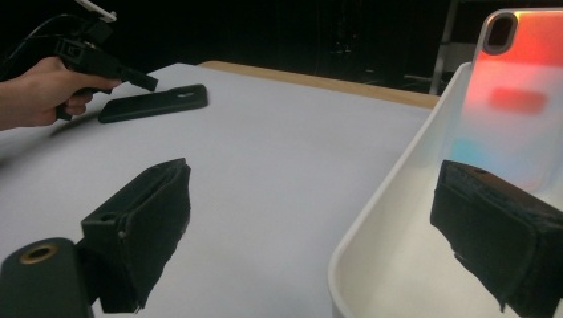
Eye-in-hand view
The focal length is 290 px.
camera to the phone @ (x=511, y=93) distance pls 0.248 meters
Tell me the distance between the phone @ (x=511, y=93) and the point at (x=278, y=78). 0.406 meters
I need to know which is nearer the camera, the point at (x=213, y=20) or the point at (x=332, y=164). the point at (x=332, y=164)
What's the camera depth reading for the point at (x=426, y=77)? 1.815 meters
